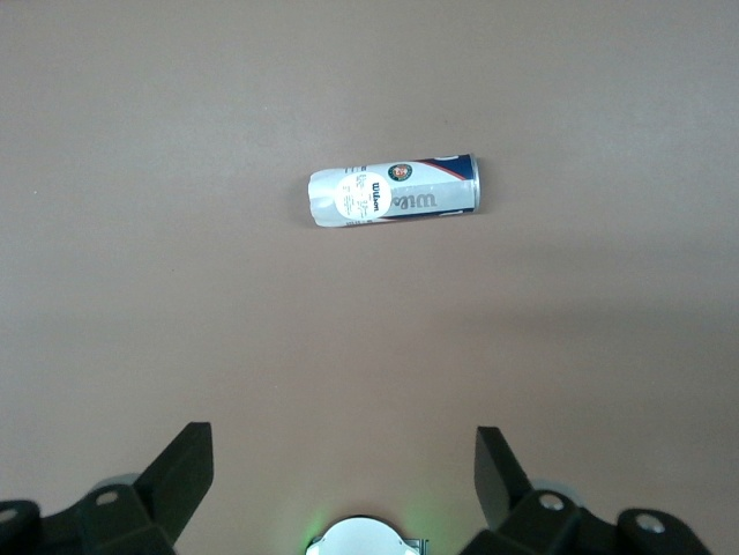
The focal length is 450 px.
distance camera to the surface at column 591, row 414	66.8 cm
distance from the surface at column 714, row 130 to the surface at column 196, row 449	71.0 cm
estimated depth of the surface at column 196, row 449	13.7 cm
